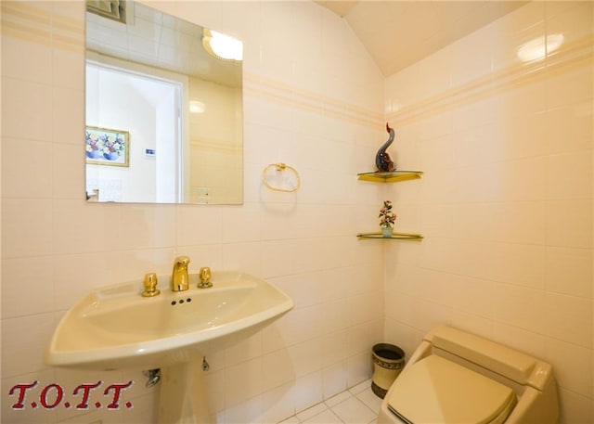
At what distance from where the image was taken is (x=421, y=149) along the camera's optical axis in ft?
4.99

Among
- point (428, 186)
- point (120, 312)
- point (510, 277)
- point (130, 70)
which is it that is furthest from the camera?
point (428, 186)

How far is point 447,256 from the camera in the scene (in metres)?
1.39

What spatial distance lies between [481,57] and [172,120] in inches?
60.3

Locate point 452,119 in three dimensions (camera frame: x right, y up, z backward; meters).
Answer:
(0.85, 0.51, -1.38)

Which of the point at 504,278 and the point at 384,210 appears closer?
the point at 504,278

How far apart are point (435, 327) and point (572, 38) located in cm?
143

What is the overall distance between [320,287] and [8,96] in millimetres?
1449

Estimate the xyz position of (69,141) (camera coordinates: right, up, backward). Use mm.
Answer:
(-783, 242, -867)

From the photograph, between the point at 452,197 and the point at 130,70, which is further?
the point at 452,197

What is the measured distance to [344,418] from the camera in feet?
4.34

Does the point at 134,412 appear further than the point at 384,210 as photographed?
No

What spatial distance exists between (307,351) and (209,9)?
175cm

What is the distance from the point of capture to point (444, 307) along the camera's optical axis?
1.41 m

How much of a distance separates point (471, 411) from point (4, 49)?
196 cm

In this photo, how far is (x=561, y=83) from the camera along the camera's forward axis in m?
1.05

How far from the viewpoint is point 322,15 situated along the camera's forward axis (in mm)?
1460

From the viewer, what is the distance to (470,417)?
34.1 inches

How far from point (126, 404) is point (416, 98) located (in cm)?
207

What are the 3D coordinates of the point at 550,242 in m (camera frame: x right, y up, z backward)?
(1.07, -0.13, -1.07)

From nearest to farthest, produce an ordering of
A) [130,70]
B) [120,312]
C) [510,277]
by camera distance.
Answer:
[120,312] → [130,70] → [510,277]

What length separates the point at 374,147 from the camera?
1677mm

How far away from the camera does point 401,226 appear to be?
1.62 m
